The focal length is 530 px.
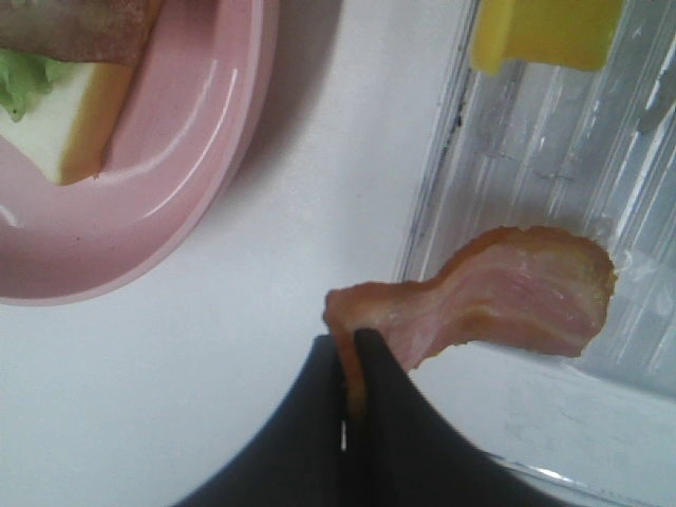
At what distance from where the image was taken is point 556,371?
176 millimetres

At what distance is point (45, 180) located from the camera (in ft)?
0.626

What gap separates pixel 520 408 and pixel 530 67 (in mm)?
113

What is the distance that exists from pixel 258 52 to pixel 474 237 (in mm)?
86

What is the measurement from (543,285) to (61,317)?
186 millimetres

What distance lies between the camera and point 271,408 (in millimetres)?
210

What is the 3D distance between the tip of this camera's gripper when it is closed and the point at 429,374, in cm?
7.7

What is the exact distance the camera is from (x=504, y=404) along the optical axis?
0.185 metres

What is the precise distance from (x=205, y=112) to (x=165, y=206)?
35mm

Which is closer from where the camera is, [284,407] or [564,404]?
[284,407]

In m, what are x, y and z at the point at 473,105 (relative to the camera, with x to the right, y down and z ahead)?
(0.039, -0.037, 0.153)

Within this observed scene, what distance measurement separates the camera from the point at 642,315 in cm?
16.3

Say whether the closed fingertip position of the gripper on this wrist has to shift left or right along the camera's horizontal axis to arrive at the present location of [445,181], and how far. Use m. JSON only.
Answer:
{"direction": "right", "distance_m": 0.033}

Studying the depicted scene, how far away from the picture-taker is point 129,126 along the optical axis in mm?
177

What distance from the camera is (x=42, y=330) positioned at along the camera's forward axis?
0.223 meters

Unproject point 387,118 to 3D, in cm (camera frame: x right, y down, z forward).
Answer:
(1.5, -3.5, 16.1)

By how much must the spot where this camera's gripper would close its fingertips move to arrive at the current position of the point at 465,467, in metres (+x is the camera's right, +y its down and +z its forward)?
(0.016, -0.001, -0.052)

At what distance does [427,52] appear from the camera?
153mm

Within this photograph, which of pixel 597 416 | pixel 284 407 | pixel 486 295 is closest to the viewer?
pixel 284 407

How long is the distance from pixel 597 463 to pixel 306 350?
0.353 ft

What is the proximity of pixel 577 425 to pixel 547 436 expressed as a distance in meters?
0.011

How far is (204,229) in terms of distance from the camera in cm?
18.9

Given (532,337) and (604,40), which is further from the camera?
(532,337)

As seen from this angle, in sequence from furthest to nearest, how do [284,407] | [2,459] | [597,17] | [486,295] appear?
[2,459] > [486,295] > [597,17] > [284,407]

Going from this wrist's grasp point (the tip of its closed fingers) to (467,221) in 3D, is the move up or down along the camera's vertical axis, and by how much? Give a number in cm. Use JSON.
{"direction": "up", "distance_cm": 3.5}

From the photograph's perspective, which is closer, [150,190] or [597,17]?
[597,17]

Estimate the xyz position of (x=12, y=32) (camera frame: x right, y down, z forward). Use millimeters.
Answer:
(-89, -55, 146)
